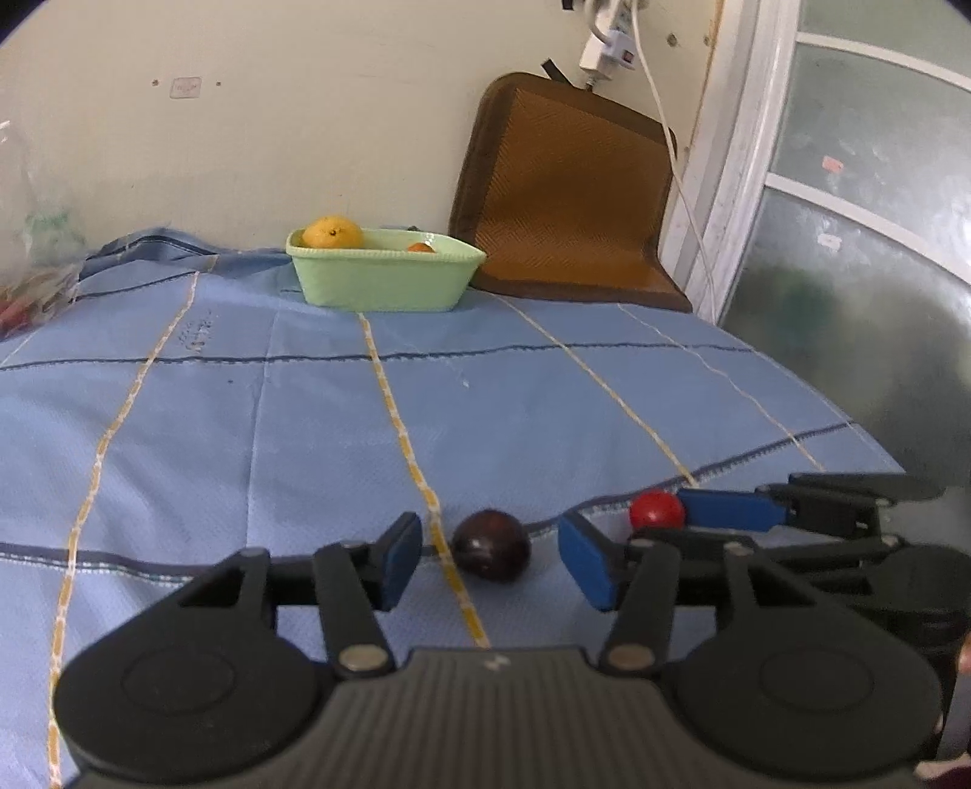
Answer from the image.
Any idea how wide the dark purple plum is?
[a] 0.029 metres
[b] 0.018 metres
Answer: [a]
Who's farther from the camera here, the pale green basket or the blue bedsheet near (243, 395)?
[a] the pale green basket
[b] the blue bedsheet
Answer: [a]
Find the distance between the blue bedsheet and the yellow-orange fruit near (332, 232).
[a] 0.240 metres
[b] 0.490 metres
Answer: [a]
